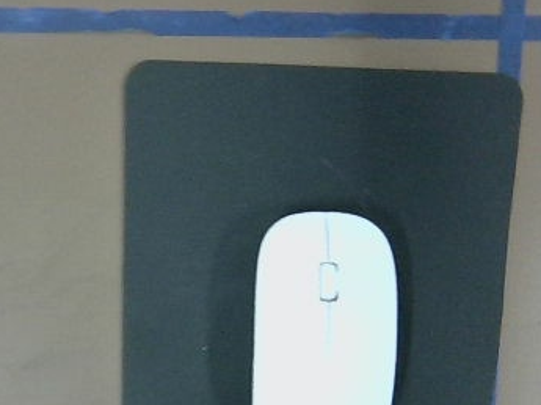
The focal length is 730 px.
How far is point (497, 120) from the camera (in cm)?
30.1
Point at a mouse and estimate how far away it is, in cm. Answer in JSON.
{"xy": [325, 288], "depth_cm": 28.9}
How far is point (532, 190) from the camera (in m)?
0.31
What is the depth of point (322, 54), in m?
0.29
